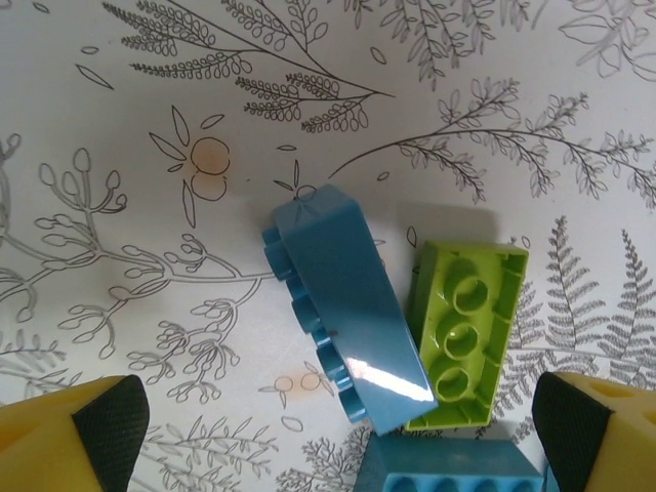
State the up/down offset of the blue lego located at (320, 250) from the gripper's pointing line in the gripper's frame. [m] up by 0.032
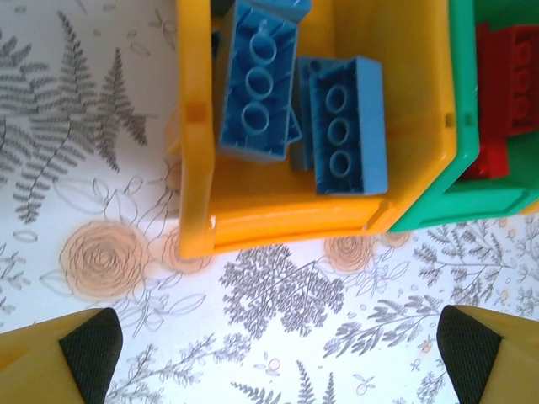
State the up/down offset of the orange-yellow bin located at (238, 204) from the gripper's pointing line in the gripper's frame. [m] up by 0.005
